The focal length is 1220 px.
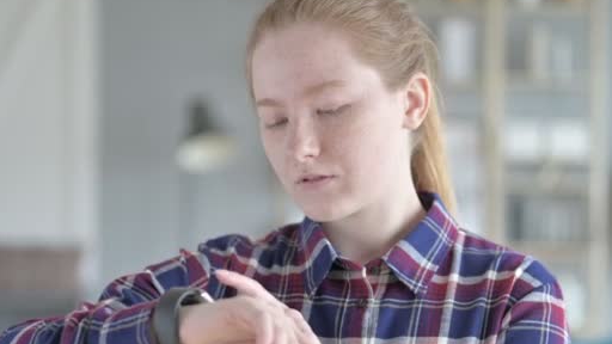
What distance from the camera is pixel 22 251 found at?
22.2ft

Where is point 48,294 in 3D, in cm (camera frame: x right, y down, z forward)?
(-137, 65, 650)

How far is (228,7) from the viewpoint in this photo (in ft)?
24.4

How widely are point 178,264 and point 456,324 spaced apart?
0.30 meters

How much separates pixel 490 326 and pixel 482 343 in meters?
0.02

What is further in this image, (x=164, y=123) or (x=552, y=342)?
(x=164, y=123)

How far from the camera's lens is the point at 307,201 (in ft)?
3.99

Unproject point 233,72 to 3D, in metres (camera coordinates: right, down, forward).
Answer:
(-0.44, -0.61, 7.42)

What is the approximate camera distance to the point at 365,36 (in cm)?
125

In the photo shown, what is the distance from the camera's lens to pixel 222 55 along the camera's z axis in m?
7.41

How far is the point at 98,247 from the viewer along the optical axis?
742cm

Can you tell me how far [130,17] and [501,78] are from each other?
2271 millimetres

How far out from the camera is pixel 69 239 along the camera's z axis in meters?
7.29

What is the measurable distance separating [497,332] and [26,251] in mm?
5816

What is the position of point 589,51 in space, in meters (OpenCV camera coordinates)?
(1.72, -0.73, 7.39)

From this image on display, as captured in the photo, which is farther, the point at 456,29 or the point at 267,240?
the point at 456,29

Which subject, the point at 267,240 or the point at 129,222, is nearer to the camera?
the point at 267,240

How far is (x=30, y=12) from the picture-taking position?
7.26 meters

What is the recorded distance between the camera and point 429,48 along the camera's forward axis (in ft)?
4.57

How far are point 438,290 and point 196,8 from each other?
249 inches

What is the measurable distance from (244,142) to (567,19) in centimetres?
211
